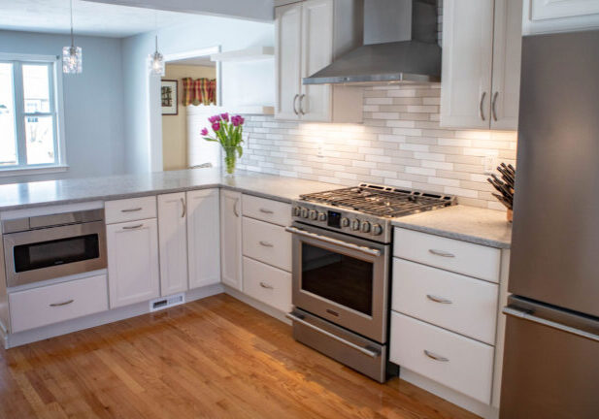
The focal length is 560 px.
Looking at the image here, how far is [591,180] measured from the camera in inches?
80.7

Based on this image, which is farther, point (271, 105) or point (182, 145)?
point (182, 145)

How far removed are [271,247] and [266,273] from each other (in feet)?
0.68

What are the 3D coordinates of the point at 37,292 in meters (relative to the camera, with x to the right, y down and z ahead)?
(-1.65, 0.52, 3.51)

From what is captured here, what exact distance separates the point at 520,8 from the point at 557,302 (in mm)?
1378

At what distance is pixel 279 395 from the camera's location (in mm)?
2975

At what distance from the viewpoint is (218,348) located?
3.54 metres

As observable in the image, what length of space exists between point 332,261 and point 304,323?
0.49 metres

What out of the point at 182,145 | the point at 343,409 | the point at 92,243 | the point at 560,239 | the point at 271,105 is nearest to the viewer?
the point at 560,239

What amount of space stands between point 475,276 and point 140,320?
2.46m

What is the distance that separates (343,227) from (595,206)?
1401 mm

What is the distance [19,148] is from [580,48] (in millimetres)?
6874

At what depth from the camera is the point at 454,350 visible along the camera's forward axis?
108 inches

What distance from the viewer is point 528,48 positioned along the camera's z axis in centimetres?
221

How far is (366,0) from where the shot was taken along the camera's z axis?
3.50 m

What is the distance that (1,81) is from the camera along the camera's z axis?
6949 mm

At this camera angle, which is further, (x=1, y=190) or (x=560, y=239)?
(x=1, y=190)

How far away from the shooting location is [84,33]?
23.0 ft

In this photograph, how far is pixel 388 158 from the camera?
3.77 meters

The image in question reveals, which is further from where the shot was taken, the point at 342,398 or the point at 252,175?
the point at 252,175

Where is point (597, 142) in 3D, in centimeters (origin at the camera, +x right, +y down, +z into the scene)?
(108, -25, 202)

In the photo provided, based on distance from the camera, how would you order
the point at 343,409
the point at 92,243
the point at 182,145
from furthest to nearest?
the point at 182,145 > the point at 92,243 > the point at 343,409

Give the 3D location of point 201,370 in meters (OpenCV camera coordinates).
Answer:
(-0.57, 0.94, 3.26)
